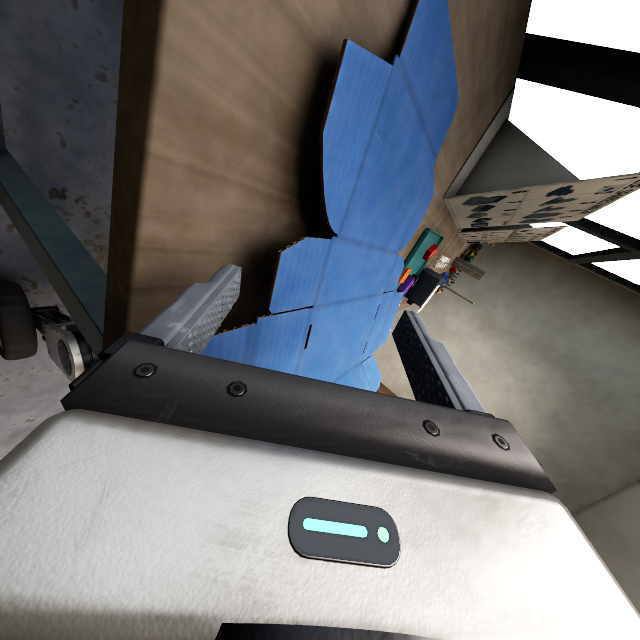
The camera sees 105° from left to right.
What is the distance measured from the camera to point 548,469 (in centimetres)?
197.3

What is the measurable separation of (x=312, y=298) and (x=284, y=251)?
0.217 feet

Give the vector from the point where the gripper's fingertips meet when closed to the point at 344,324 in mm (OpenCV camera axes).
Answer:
(30, 17, 166)

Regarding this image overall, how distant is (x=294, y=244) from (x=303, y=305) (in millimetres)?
60

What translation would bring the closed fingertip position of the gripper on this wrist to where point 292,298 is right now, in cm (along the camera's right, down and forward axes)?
(-2.4, -0.7, 4.9)

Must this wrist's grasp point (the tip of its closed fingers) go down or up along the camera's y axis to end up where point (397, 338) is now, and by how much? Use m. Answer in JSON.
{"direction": "down", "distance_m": 0.022}

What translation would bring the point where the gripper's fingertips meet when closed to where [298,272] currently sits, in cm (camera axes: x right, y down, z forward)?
(-1.8, -2.7, 4.1)

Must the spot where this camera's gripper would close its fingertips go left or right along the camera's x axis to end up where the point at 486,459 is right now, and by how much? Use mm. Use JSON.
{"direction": "right", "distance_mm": 40}

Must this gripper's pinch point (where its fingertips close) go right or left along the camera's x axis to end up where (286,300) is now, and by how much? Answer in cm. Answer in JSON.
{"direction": "left", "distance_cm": 2.8}

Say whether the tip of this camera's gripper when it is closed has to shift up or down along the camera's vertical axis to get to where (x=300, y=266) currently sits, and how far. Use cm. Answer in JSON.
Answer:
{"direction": "up", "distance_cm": 3.1}

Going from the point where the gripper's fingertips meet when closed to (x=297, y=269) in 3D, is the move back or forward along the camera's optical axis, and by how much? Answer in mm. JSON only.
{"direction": "forward", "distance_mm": 38}

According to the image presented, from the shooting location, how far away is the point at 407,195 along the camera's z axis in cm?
30.7

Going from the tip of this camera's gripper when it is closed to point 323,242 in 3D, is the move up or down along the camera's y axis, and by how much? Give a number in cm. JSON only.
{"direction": "up", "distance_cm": 5.4}

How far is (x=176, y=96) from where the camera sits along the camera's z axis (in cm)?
11.0

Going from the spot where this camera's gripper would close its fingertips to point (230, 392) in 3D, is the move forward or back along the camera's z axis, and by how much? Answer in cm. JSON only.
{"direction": "back", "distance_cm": 9.6}

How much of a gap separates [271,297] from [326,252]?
0.07m

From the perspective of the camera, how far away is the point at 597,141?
1.657ft

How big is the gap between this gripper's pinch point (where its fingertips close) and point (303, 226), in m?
0.11

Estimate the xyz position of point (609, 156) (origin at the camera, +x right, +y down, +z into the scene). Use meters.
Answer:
(0.625, -0.353, 0.528)

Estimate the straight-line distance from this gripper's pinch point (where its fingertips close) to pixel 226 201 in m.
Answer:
0.09
